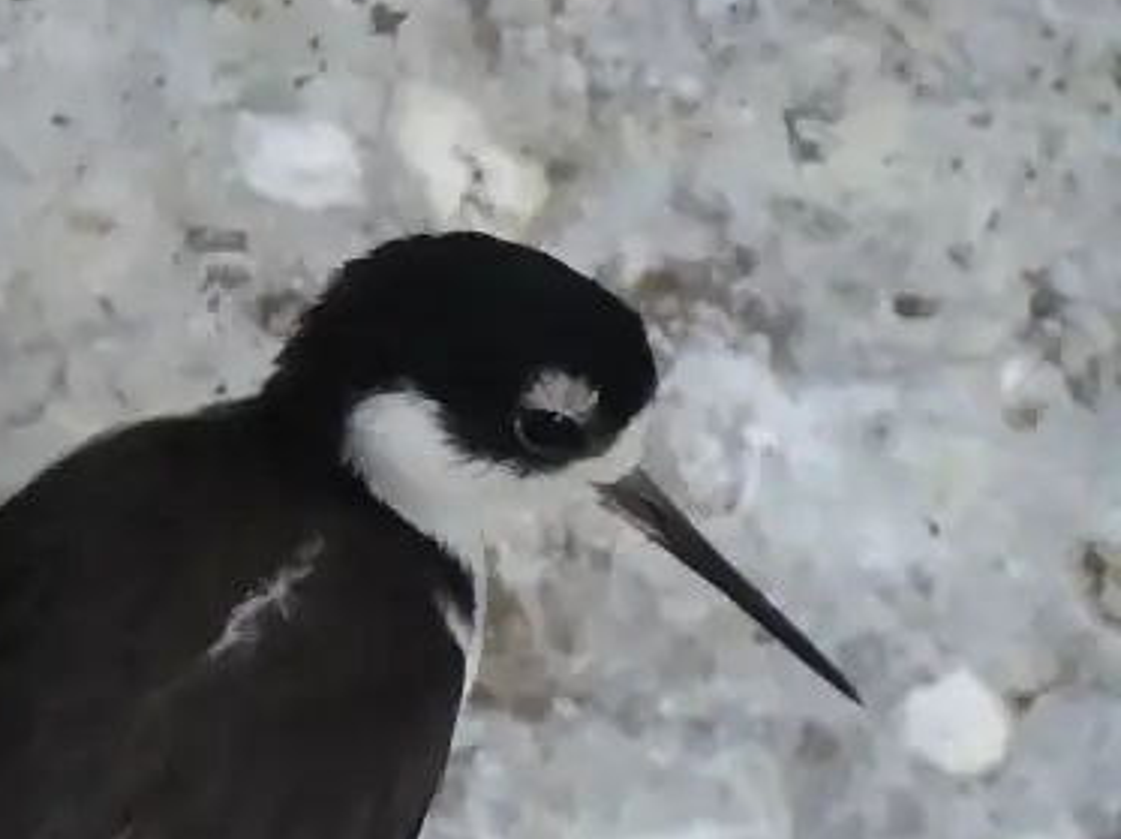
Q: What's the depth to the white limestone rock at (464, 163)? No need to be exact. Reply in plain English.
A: It's 62 centimeters away.
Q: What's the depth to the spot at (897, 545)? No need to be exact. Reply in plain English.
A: It's 60 centimeters away.
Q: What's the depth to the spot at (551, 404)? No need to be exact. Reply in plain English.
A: It's 51 centimeters away.
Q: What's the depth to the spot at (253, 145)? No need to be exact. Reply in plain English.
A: It's 61 centimeters away.
